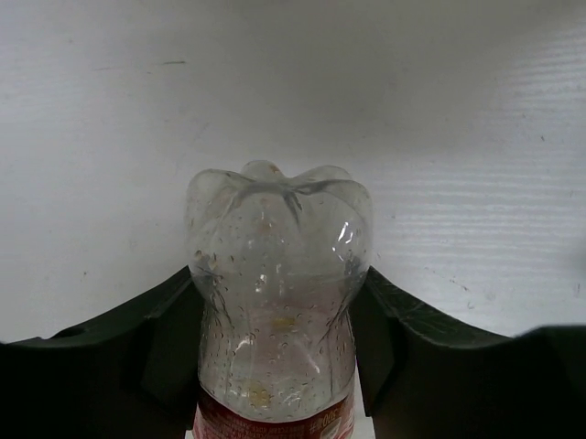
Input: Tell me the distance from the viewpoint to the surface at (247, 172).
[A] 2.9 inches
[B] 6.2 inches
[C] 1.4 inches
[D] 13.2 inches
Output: B
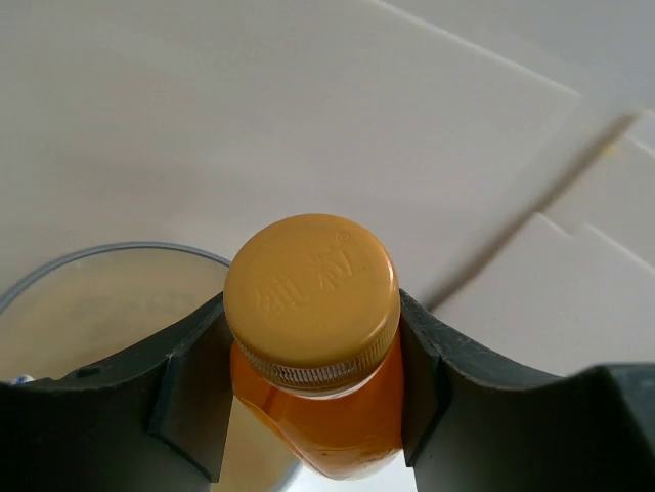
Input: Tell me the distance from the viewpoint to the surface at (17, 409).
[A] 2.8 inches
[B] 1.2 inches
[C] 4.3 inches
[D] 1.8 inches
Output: D
